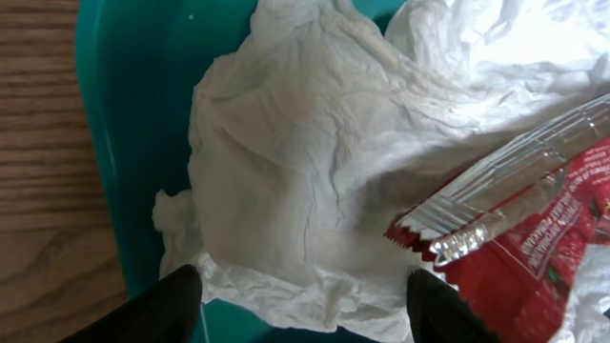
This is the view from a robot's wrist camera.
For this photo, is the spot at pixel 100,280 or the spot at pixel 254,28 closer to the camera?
the spot at pixel 254,28

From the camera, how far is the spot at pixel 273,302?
about 3.8 in

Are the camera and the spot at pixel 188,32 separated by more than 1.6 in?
yes

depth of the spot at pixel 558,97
about 3.6 in

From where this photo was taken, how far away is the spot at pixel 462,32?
about 3.3 in

